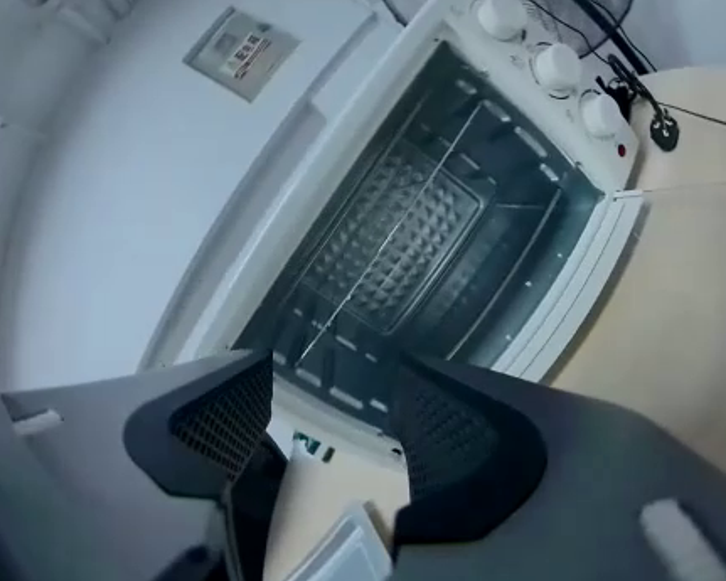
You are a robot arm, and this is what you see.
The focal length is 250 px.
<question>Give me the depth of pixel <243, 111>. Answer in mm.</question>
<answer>I'd estimate 956 mm.</answer>
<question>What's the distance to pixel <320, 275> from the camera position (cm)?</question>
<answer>44.3 cm.</answer>
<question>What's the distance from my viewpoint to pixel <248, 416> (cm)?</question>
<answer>Around 8.5 cm.</answer>
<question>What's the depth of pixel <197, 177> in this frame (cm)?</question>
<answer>It's about 101.4 cm away.</answer>
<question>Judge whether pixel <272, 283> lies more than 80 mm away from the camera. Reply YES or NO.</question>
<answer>YES</answer>
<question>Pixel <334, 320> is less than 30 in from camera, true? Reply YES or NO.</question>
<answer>YES</answer>
